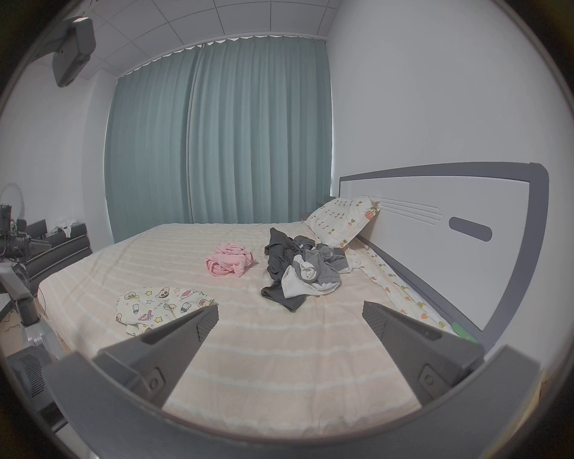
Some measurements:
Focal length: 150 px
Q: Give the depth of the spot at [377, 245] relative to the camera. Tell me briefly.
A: Somewhere near 804 millimeters.
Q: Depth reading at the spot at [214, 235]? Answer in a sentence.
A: The depth is 1131 millimeters.
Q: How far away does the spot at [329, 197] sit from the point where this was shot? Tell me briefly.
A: 1741 millimeters or so.
